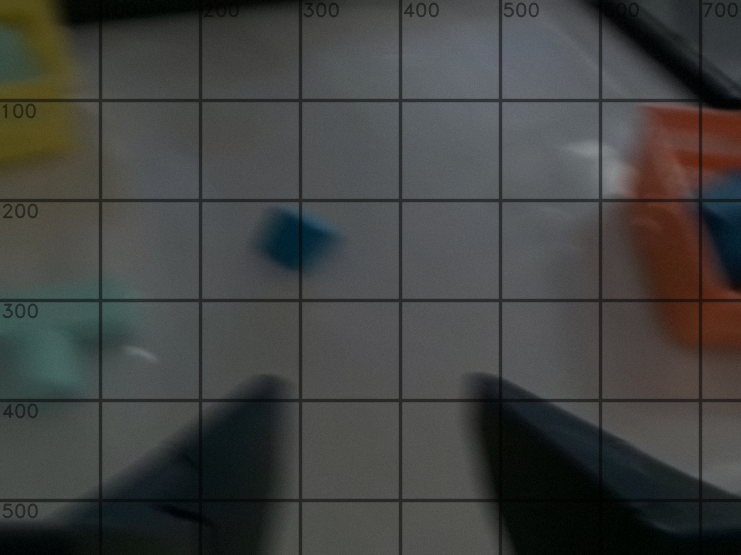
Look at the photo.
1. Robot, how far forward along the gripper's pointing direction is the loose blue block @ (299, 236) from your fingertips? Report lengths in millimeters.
216mm
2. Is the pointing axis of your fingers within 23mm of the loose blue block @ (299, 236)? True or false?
False
